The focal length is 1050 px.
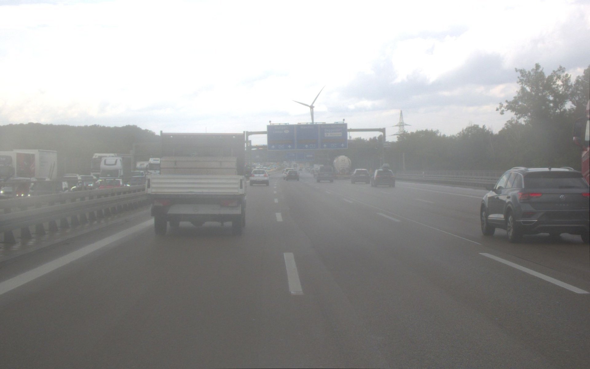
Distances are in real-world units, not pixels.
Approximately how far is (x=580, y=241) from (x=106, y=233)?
9.10 m

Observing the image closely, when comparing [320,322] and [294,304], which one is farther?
[294,304]

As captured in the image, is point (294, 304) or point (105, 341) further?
point (294, 304)

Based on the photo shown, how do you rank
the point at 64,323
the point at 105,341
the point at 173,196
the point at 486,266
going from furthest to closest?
the point at 173,196 > the point at 486,266 > the point at 64,323 > the point at 105,341

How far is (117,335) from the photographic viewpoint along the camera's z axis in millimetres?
9480

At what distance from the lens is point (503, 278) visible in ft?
48.0

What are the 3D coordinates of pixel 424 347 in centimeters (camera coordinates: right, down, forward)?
(110, 139, 880)

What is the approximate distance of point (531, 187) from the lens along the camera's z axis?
1959 centimetres

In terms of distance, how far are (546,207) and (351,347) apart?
11.6 meters

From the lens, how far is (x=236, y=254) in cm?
1798

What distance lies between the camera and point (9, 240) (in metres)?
16.8

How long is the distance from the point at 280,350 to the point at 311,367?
2.48ft

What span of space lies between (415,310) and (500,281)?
329cm

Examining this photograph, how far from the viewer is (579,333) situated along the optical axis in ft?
31.2

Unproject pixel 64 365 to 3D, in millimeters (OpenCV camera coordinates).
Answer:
(-1712, 1375, 7889)

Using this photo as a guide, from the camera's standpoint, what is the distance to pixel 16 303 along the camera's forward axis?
37.8 ft

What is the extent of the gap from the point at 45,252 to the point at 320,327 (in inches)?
359

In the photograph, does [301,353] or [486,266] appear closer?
[301,353]

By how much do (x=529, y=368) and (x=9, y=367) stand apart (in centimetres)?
387

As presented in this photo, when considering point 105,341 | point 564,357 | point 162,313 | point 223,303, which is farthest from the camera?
point 223,303

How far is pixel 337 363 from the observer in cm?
810

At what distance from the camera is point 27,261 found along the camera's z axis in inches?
645

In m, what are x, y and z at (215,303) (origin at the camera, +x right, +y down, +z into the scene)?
(-0.86, 1.34, 11.57)
